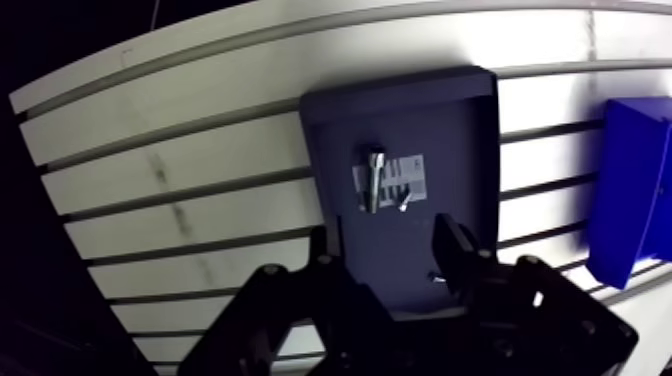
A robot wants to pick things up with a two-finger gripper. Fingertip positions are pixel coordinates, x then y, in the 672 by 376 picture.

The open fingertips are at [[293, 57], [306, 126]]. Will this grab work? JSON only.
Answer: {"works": false, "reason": "finger_hits_object"}

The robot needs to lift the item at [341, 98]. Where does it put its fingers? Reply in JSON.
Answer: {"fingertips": [[314, 210], [407, 173]]}

